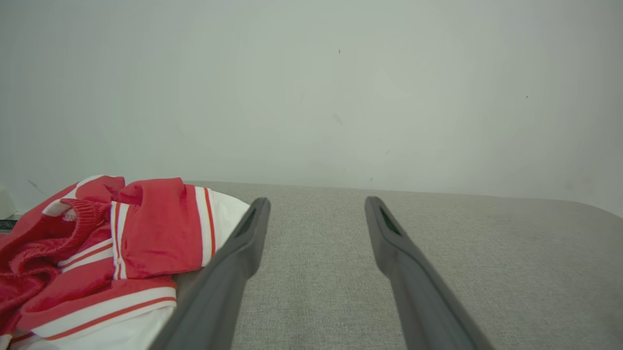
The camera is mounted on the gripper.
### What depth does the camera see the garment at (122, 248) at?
Somewhere near 189 mm.

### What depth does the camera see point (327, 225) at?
Somewhere near 313 mm.

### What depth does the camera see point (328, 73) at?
Somewhere near 584 mm.

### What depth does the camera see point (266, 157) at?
Somewhere near 666 mm.

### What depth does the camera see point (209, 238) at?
Somewhere near 215 mm.

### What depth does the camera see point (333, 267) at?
Somewhere near 248 mm.

